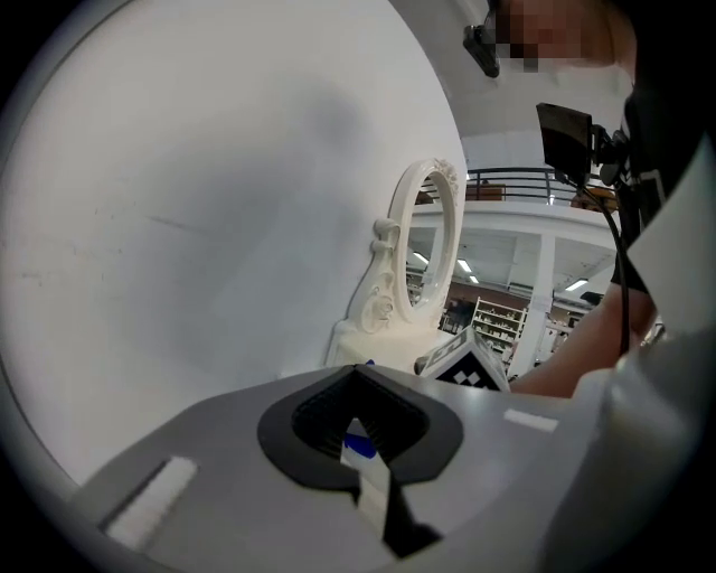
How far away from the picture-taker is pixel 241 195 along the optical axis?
22.6cm

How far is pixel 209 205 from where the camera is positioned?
198 millimetres

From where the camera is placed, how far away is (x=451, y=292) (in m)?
6.06

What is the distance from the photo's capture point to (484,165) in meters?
3.46

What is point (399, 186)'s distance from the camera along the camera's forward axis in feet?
1.50

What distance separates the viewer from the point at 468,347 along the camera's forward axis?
127mm

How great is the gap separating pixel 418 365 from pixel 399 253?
0.33 meters

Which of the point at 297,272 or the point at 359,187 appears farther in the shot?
the point at 359,187

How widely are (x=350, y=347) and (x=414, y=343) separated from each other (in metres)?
0.29

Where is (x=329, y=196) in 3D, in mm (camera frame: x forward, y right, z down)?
(335, -50, -187)

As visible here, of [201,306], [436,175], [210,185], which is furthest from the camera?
[436,175]

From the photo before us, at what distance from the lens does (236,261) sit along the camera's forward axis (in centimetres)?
24.5

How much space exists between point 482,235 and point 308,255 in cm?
372.0

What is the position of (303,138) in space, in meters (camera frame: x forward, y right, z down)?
(0.263, -0.096, -0.285)

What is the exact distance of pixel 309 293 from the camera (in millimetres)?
353

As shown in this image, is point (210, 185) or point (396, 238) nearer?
point (210, 185)

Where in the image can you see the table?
(375, 346)

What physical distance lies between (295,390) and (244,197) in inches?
11.40
